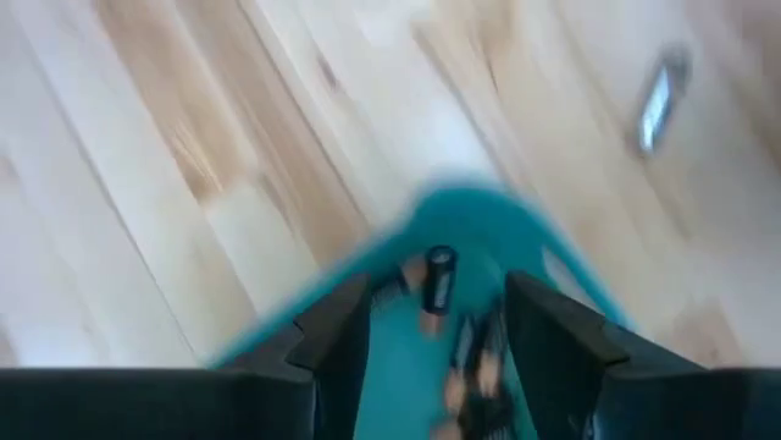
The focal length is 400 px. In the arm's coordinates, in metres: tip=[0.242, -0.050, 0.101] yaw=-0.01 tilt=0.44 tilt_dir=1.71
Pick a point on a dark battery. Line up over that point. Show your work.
Dark battery: at (436, 280)
Where the gripper would land: (430, 273)
Gap right in the image ≈ 0.002 m
Gap up in the image ≈ -0.004 m
Image right, in the arm's axes = (cos(yaw), sin(yaw)) = (cos(-0.01), sin(-0.01)) = (1.000, -0.010)
Image up, in the arm's axes = (-sin(yaw), cos(yaw)) = (0.010, 1.000)
Move = gap right × image right + gap up × image up = 0.002 × (1.000, -0.010) + (-0.004) × (0.010, 1.000) = (0.002, -0.004) m
Goal = tip + move = (0.242, -0.050) + (0.002, -0.004) = (0.244, -0.054) m
Distance to move = √(0.002² + (-0.004)²) = 0.004 m
Lined up before moving (within 0.02 m)? 0.004 < 0.02, so yes
